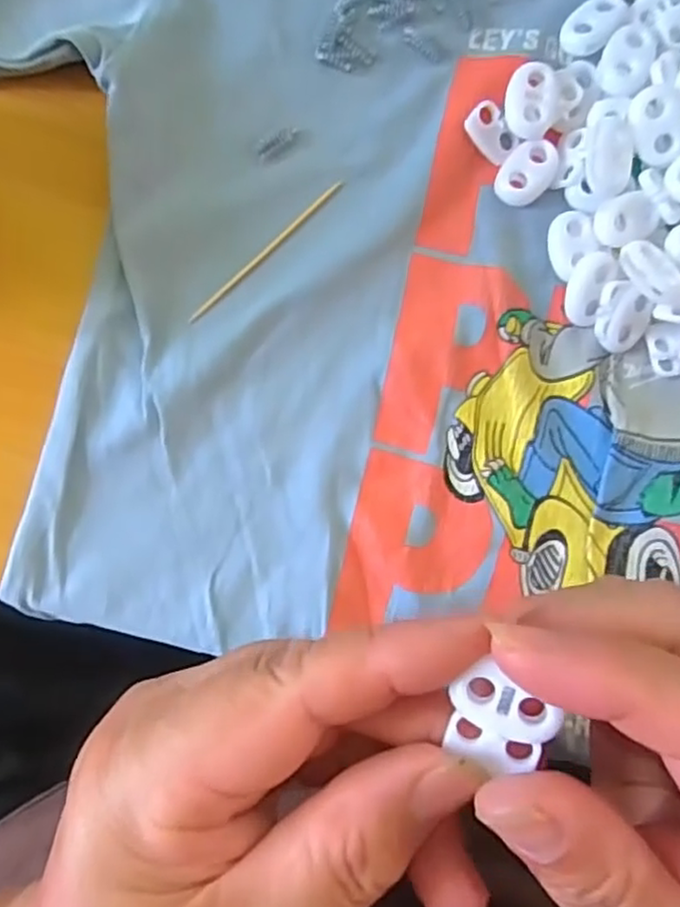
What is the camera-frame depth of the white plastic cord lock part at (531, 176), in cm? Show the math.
Edges: (499, 199), (553, 144)
Real size parallel to the image plane: about 2.4 cm
Apparent size = sqrt((553 - 499)^2 + (199 - 144)^2) = 77 px
Focal length: about 680 px
Distance = focal length * real size / apparent size = 680 * 2.4 / 77 = 21.2 cm
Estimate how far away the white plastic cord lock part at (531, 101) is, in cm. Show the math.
Edges: (531, 62), (531, 140)
Real size parallel to the image plane: about 2.4 cm
Apparent size = 140 - 62 = 78 px
Distance = focal length * real size / apparent size = 680 * 2.4 / 78 = 20.9 cm
